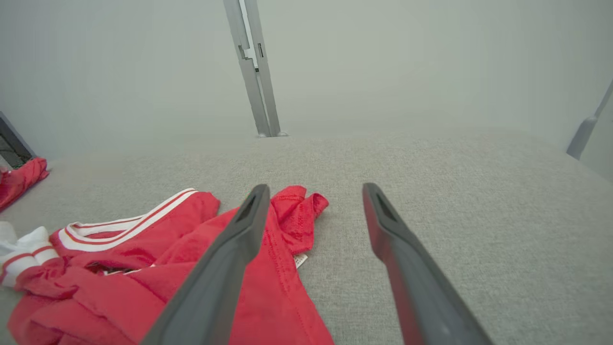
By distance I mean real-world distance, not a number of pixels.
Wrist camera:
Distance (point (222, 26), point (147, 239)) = 0.597 m
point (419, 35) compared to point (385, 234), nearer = Point (385, 234)
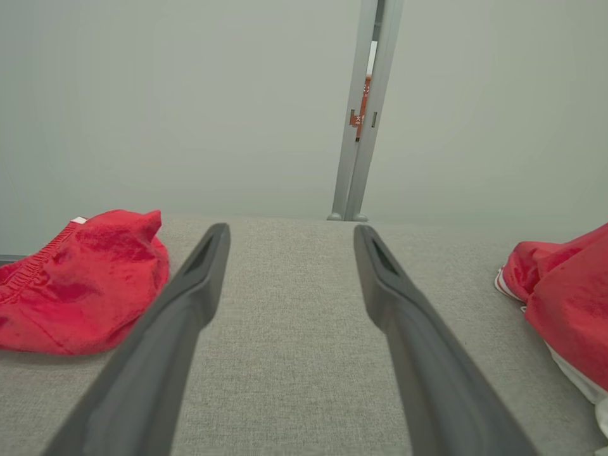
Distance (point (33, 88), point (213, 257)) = 0.805 m
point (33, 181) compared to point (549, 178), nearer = Point (33, 181)
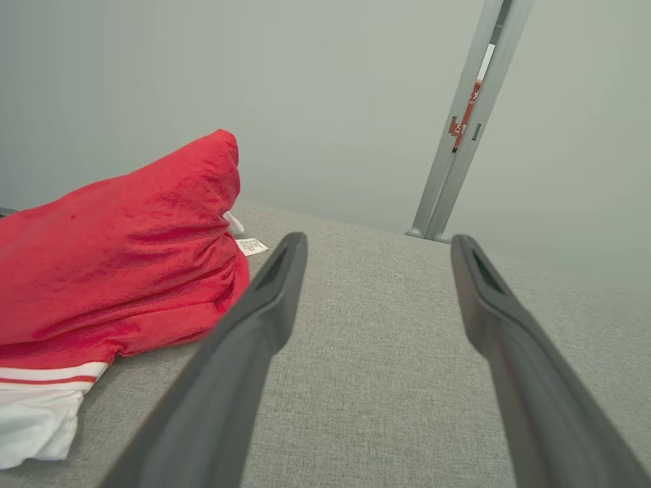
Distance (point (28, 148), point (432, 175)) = 0.857 m
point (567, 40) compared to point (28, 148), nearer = Point (567, 40)
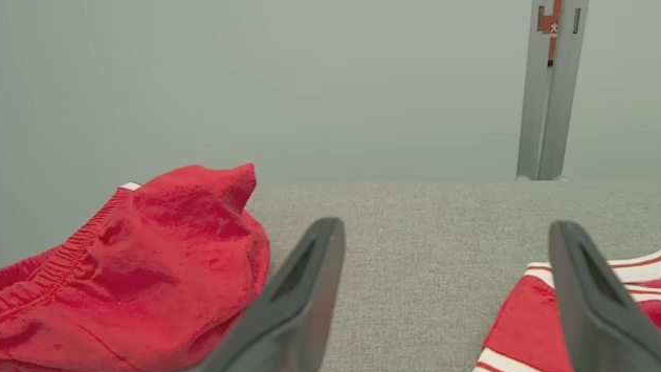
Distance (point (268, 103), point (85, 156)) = 0.302 m
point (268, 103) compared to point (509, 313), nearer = Point (509, 313)
